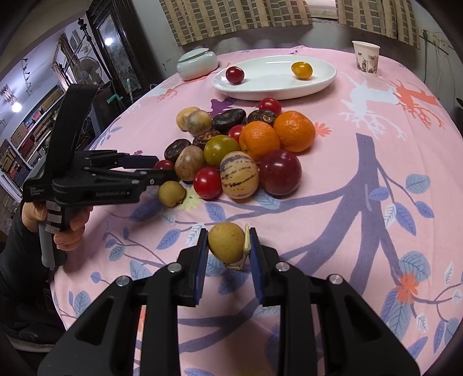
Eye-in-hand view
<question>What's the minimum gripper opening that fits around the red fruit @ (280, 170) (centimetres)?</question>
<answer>About 3.6 cm across.</answer>
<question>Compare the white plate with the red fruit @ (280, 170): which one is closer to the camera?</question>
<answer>The red fruit.</answer>
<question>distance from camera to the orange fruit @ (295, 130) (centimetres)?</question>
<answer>The orange fruit @ (295, 130) sits about 16.2 cm away.</answer>
